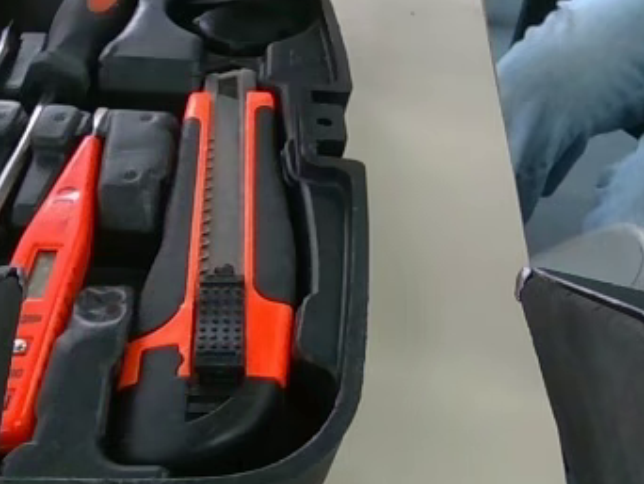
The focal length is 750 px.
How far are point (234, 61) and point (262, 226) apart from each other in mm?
95

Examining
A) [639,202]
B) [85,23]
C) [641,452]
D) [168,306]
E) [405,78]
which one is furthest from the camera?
[639,202]

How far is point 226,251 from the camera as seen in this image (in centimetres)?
19.1

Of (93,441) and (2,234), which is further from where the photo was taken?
(2,234)

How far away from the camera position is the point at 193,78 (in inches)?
9.96

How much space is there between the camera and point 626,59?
90.2cm

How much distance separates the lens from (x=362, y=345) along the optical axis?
16.3 centimetres

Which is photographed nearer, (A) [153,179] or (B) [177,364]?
(B) [177,364]

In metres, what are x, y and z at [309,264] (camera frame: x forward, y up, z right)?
(0.187, -0.006, -0.004)

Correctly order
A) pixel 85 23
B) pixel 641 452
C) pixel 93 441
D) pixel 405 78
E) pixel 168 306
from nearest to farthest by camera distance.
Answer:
1. pixel 641 452
2. pixel 93 441
3. pixel 168 306
4. pixel 85 23
5. pixel 405 78

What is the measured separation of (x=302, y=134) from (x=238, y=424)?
9.7cm

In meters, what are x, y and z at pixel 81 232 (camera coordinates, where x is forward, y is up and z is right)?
(0.189, 0.002, -0.063)

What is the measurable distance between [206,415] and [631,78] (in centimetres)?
86.7

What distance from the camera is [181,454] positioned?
0.148m

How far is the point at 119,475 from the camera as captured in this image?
139mm

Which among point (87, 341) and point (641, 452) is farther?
point (87, 341)

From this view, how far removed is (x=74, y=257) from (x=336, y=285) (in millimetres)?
66

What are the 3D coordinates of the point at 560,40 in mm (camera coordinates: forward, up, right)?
(917, 235, 274)

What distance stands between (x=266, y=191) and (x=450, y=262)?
0.204ft

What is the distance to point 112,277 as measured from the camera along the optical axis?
0.194 meters

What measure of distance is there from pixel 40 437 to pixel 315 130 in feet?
0.396

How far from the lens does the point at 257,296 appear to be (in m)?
0.178

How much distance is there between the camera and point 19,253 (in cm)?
18.2
